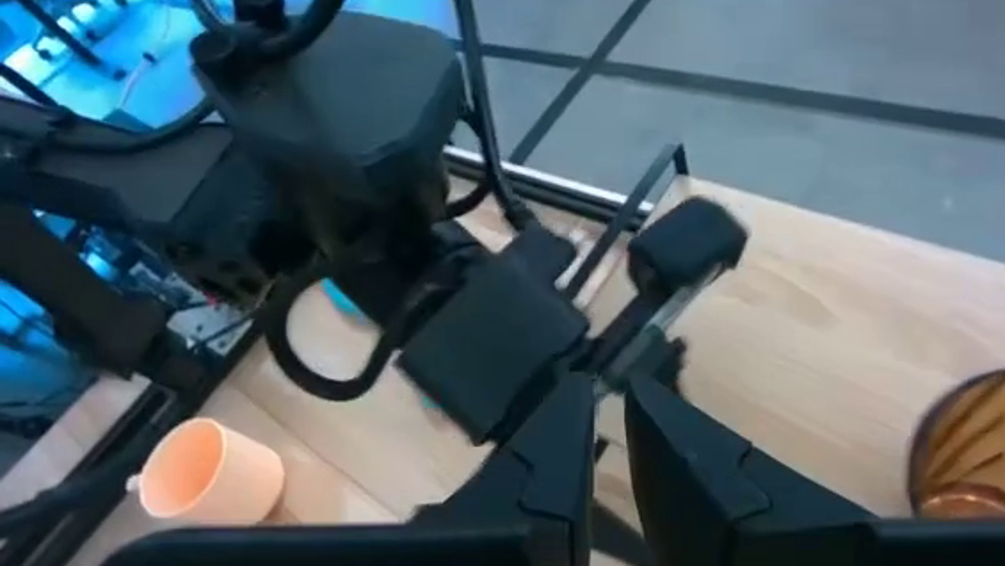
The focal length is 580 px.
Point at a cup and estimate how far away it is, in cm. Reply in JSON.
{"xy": [203, 454], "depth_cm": 52.9}
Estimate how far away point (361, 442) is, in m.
0.57
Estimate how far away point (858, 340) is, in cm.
32.9
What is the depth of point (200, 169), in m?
0.24
